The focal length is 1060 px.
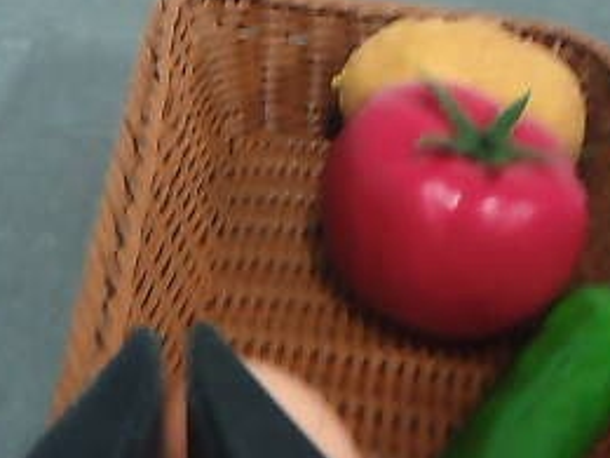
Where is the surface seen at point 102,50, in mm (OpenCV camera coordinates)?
(-102, -90, 528)

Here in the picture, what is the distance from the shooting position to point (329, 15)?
0.458 m

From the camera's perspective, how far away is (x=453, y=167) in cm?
33.3

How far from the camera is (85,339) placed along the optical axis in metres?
0.260

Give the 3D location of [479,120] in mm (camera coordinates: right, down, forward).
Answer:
(58, -36, 362)

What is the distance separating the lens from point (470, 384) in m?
0.356

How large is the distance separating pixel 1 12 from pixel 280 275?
255 mm

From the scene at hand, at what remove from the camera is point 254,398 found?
0.344 ft

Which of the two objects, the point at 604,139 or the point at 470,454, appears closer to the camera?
the point at 470,454

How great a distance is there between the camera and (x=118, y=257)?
11.31 inches

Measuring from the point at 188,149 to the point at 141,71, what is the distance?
34 mm

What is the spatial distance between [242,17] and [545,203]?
175 millimetres

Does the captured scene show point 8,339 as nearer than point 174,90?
Yes

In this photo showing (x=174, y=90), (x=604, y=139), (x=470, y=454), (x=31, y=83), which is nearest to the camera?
(x=470, y=454)

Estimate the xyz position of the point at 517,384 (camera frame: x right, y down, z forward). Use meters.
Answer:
(0.059, 0.043, 0.318)

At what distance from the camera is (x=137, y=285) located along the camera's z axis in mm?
288

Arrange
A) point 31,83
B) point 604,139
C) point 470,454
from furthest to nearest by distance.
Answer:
point 31,83
point 604,139
point 470,454

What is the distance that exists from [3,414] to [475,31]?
233mm

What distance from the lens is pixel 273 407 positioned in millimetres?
104

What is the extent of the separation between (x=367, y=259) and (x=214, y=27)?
0.492ft

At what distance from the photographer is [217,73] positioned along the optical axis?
451 millimetres

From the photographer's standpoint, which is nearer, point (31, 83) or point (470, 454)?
point (470, 454)

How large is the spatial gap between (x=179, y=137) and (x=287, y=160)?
0.082 metres
